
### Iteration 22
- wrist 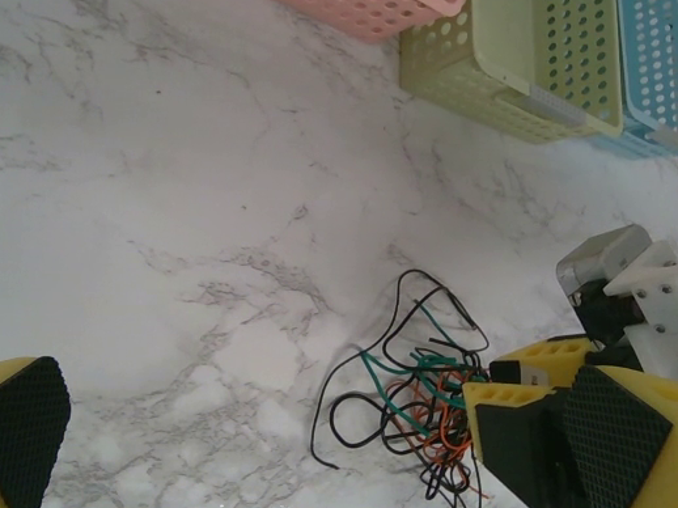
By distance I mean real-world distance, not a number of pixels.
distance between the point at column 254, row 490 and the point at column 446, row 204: 26.6 centimetres
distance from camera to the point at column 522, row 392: 25.7 centimetres
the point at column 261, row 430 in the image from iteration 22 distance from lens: 31.6 centimetres

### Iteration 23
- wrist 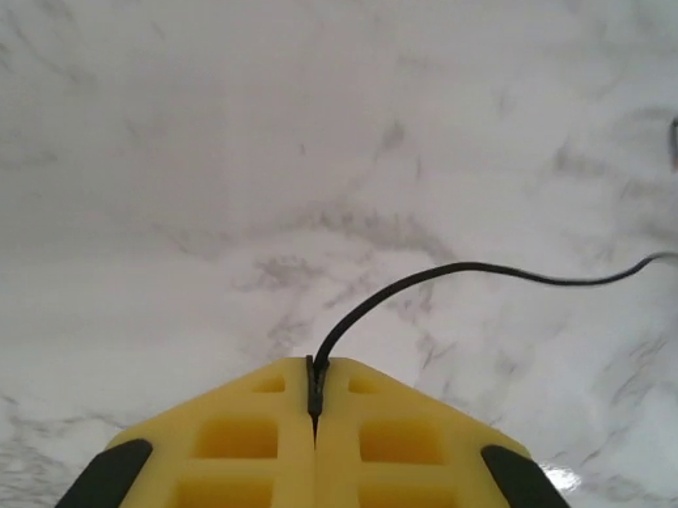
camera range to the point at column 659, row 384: 25.4 centimetres
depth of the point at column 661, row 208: 25.8 centimetres

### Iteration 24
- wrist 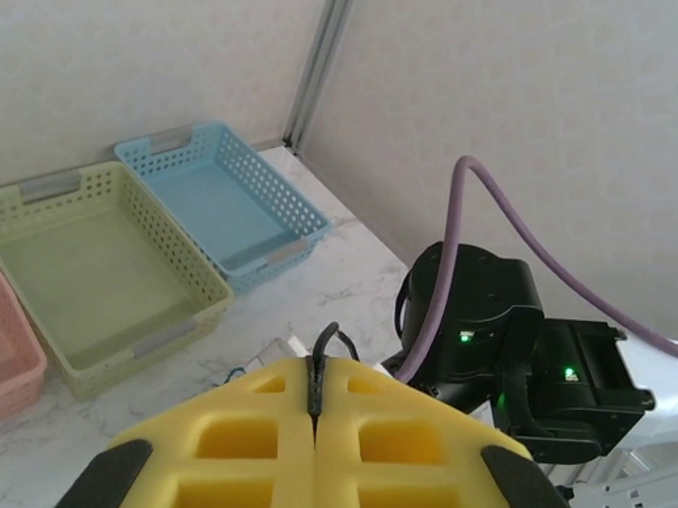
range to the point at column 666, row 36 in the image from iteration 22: 64.1 centimetres
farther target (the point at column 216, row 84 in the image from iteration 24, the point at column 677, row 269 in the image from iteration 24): the point at column 216, row 84 in the image from iteration 24
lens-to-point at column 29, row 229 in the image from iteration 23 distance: 21.3 centimetres
